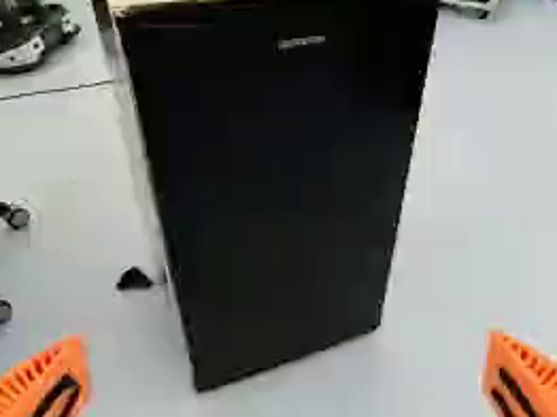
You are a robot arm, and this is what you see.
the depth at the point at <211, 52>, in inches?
Roughly 26.3 in.
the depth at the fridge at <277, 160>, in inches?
Roughly 31.7 in.
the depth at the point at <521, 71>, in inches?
Roughly 95.9 in.
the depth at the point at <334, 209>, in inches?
Roughly 36.4 in.
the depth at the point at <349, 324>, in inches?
Roughly 45.9 in.
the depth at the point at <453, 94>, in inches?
Roughly 88.4 in.
